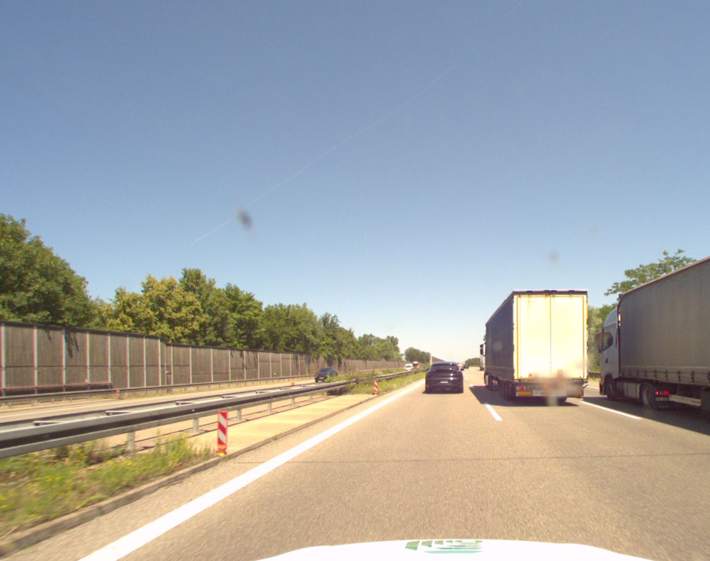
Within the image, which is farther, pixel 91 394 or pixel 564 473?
pixel 91 394

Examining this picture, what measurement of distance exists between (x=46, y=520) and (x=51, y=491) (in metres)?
0.61

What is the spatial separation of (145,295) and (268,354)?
20820 mm

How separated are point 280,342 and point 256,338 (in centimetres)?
909

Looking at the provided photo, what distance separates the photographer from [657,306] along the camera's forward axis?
13.1 metres

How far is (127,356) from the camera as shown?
39.3 meters

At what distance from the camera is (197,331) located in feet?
172

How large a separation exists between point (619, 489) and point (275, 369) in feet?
220

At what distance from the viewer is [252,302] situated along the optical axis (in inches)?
2496

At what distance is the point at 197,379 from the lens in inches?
1961

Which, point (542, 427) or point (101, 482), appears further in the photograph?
point (542, 427)

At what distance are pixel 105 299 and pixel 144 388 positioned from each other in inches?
523

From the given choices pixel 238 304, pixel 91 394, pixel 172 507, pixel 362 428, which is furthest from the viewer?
pixel 238 304

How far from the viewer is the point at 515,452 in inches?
285

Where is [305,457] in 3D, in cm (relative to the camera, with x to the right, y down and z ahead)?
(-79, 285, 767)

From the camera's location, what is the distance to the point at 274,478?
20.7 ft

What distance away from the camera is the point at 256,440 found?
9031 millimetres

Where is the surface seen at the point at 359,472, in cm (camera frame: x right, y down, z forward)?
(7, 262, 641)

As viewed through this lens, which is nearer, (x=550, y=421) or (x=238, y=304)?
(x=550, y=421)

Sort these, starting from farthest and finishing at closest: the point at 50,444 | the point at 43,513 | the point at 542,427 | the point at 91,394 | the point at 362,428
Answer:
1. the point at 91,394
2. the point at 362,428
3. the point at 542,427
4. the point at 50,444
5. the point at 43,513

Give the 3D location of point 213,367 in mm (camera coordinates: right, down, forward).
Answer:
(-14491, 9310, 53043)

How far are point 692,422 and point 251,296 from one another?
56870 millimetres

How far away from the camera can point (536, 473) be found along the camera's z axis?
5.81 metres
